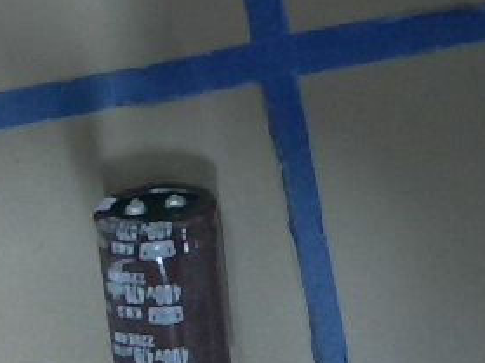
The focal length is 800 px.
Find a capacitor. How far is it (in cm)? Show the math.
Location: (164, 299)
Edges: (106, 309), (227, 294)
Span in pixels = √((227 − 106)² + (309 − 294)²) = 122 px
True span ≈ 3.0 cm
Depth = focal length × true span / span in pixels = 800 × 3.0 / 122 = 19.7 cm
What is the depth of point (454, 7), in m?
0.200
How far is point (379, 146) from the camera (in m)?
0.207
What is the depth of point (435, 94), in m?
0.204
